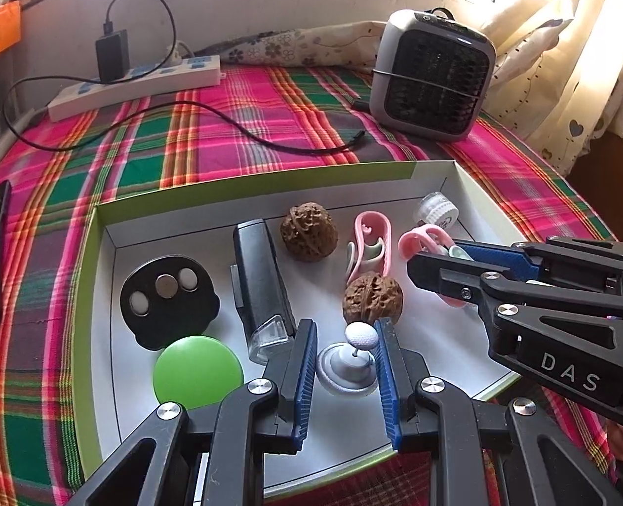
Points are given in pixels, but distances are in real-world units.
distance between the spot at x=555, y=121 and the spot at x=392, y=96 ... 706mm.
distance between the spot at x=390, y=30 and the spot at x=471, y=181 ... 169mm.
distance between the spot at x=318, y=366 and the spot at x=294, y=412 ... 40mm.
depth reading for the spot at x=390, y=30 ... 223mm.
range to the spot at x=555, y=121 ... 583mm.
